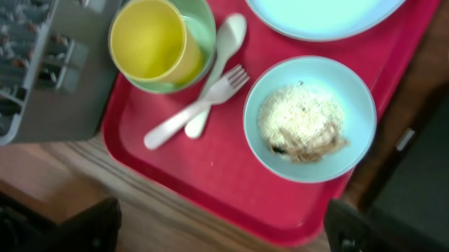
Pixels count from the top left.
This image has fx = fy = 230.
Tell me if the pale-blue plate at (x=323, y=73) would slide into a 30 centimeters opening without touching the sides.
yes
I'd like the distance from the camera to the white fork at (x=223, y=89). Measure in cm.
26.7 centimeters
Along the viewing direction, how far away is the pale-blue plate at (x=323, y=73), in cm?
22.6 centimeters
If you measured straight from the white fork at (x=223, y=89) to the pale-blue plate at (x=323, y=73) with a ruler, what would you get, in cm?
10.8 centimeters
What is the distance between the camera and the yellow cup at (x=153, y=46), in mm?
239 millimeters
